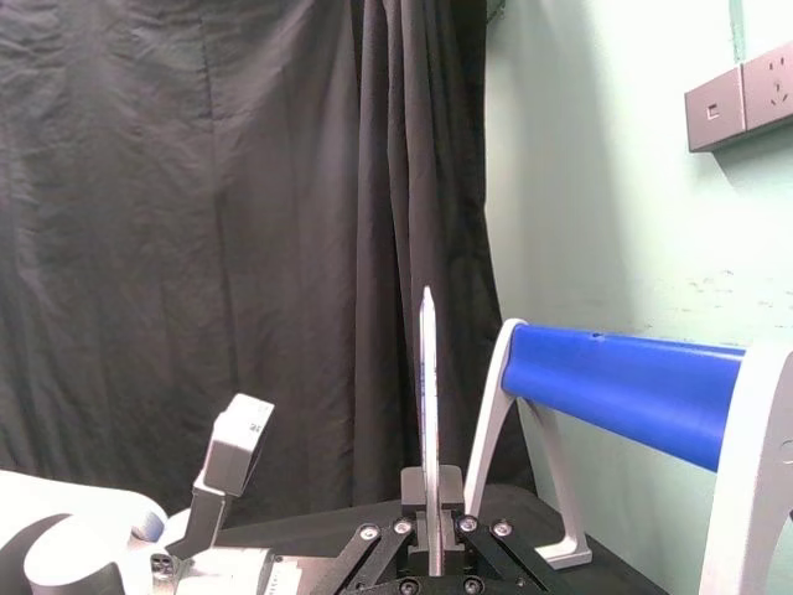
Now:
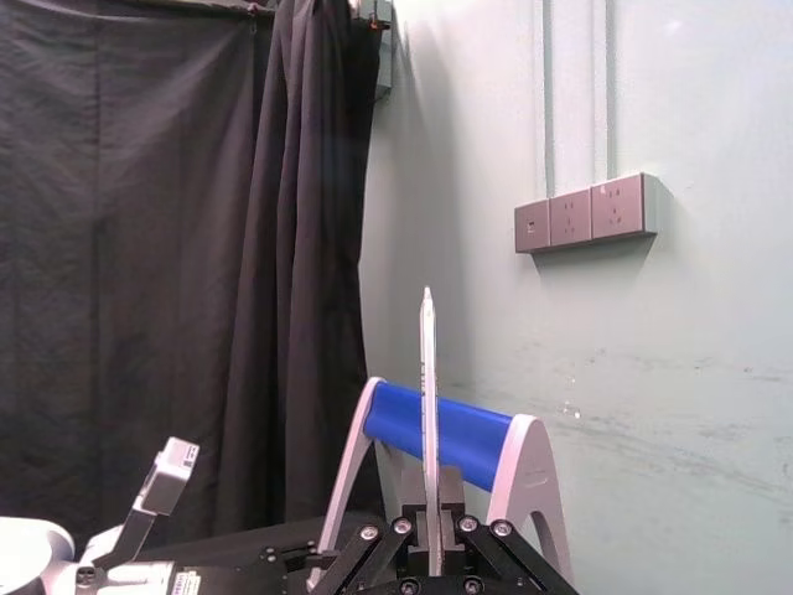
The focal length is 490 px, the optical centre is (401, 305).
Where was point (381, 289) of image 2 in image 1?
[512, 234]
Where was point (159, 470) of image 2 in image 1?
[215, 438]
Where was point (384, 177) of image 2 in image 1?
[506, 105]
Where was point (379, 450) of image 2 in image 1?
[524, 410]
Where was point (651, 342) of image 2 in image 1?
out of view
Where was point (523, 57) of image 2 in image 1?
out of view
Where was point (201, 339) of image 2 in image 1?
[325, 302]
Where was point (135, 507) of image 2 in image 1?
[198, 484]
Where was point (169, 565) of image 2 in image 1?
[263, 551]
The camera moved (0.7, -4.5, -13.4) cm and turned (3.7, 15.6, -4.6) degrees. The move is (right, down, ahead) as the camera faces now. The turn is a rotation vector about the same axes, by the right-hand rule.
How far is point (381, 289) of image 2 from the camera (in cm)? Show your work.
Match in image 1: (512, 234)
Lens distortion: small
With the camera's turn undone = (512, 234) rotated by (-3.7, -15.6, 4.6) degrees = (380, 271)
Shift in y = 271 - 289 = -18 px
Pixels from centre = 271 - 305 = -34 px
Depth = (focal length × move down - pixels from centre × move ahead) / shift = (490 × (-4.5) - (-34) × (-13.4)) / (-18) = (-2205 - 455.6) / (-18) = -2660.6 / (-18) = 147.8 cm
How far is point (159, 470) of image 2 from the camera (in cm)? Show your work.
Match in image 1: (215, 438)
Lens distortion: small
With the camera's turn undone = (215, 438) rotated by (-3.7, -15.6, 4.6) degrees = (19, 474)
Shift in x = 19 - 159 = -140 px
Pixels from centre = 19 - 401 = -382 px
Depth = (focal length × move right - pixels from centre × move ahead) / shift = (490 × 0.7 - (-382) × (-13.4)) / (-140) = (343 - 5118.8) / (-140) = -4775.8 / (-140) = 34.1 cm
